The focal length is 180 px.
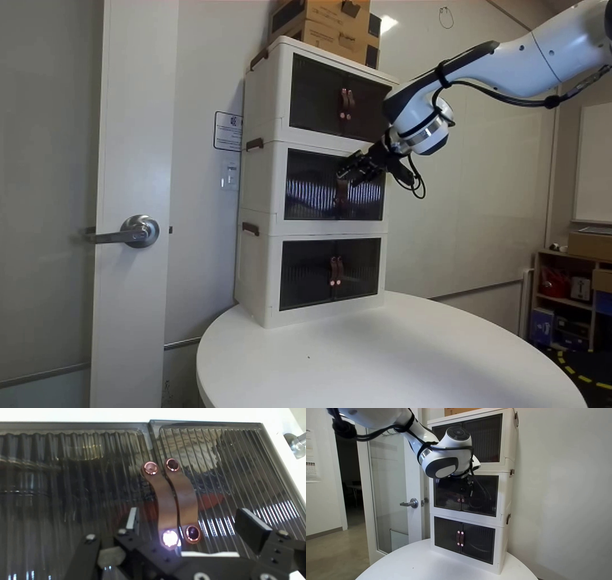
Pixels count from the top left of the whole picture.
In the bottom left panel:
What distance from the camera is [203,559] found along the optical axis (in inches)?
3.67

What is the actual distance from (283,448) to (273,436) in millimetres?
23

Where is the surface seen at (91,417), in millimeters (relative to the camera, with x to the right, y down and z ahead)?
(-67, -84, 192)

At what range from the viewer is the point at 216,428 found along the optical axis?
0.854 ft

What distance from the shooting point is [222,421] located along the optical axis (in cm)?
25.9

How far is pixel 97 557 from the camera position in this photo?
0.305 feet

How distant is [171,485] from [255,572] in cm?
12.6

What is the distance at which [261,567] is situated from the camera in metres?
0.077

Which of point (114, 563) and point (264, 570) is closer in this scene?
point (264, 570)

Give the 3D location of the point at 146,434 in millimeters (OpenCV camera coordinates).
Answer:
(-8, -73, 217)

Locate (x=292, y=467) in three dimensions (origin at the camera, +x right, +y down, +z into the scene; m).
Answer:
(0.207, -0.040, 0.261)

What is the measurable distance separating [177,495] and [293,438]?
0.578 metres

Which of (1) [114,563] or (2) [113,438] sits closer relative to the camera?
(1) [114,563]

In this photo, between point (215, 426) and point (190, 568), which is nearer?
point (190, 568)

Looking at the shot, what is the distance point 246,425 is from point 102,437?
22.2cm

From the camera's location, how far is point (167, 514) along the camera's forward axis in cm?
17.6

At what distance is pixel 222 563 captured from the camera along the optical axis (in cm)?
9.0

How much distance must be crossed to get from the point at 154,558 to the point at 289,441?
2.134 feet

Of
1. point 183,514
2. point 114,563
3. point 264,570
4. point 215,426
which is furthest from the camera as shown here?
point 215,426

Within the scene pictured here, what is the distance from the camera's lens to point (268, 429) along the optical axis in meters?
0.276

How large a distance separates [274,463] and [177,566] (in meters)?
0.262

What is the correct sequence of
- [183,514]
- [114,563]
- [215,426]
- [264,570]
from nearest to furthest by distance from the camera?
1. [264,570]
2. [114,563]
3. [183,514]
4. [215,426]

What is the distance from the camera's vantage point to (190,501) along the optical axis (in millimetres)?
183
